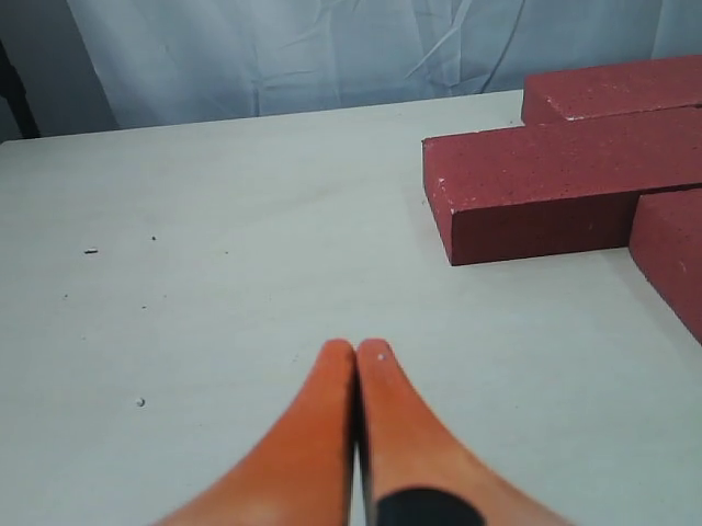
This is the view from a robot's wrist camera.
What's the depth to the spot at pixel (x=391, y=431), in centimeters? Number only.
8.0

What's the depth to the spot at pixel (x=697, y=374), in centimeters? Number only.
30.8

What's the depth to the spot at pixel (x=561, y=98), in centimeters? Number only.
51.3

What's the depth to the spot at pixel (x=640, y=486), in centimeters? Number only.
26.0

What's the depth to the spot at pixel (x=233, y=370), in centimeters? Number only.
34.0

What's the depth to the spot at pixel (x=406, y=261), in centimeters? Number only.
41.3

